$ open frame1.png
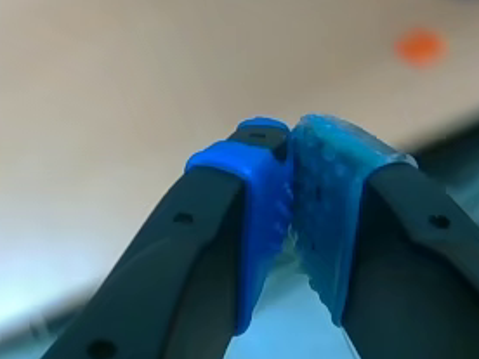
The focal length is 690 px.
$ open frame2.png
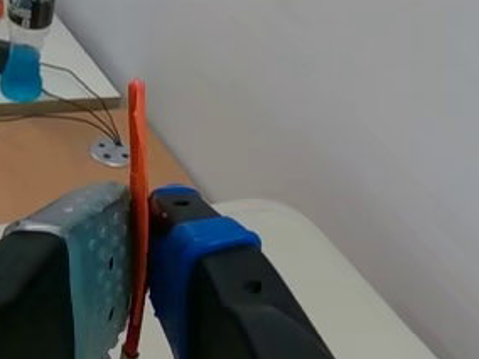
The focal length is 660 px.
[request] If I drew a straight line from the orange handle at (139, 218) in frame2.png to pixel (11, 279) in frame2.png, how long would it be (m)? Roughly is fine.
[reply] The distance is about 0.04 metres.
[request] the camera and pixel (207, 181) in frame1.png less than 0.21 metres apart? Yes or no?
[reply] Yes
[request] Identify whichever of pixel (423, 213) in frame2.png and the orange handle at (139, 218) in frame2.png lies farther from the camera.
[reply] Farther: pixel (423, 213) in frame2.png
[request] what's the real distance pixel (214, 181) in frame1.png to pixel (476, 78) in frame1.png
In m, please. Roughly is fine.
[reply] Looks like 0.33 metres.
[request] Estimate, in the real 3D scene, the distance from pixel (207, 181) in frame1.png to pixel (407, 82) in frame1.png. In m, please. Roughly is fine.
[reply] 0.33 metres
